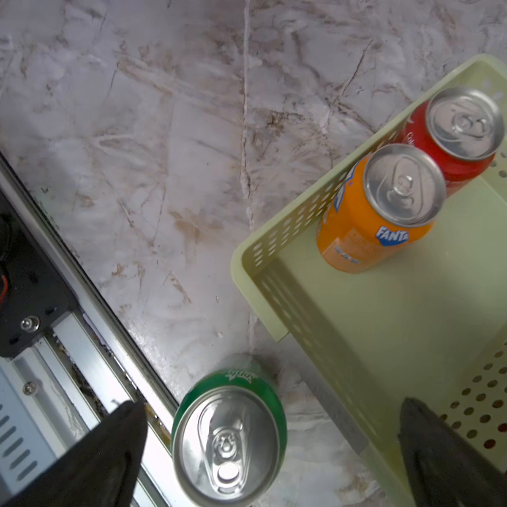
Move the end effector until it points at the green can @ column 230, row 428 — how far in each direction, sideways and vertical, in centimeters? left: 2.6 cm, down: 7.3 cm
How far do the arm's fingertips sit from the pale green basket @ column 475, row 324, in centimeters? 26.9 cm
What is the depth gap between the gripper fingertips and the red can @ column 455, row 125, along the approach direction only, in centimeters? 14.7 cm
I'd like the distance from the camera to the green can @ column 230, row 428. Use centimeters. 16.7 cm
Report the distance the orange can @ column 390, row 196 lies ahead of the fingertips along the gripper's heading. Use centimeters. 11.2 cm
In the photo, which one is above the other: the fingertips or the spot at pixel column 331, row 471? the fingertips
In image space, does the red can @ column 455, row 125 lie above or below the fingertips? above
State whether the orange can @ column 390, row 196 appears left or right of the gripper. right
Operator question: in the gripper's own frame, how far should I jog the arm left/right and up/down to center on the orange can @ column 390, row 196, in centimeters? right: 7.2 cm, up: 3.7 cm
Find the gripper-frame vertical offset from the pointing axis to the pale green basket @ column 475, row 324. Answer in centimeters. down: 9.5 cm
